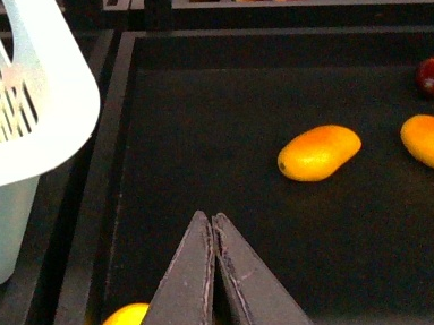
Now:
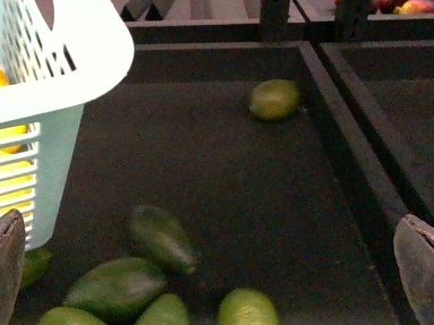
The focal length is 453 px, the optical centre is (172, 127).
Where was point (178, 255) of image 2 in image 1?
hidden
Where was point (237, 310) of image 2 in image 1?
out of view
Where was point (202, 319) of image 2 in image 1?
out of view
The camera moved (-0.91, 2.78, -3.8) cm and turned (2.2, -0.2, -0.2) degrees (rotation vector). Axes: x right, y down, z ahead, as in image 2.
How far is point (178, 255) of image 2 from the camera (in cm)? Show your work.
Same point in image 1: hidden, so can't triangulate
Estimated depth ≈ 47.8 cm
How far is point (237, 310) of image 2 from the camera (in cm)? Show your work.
Same point in image 1: out of view, so can't triangulate
Estimated depth ≈ 40.9 cm
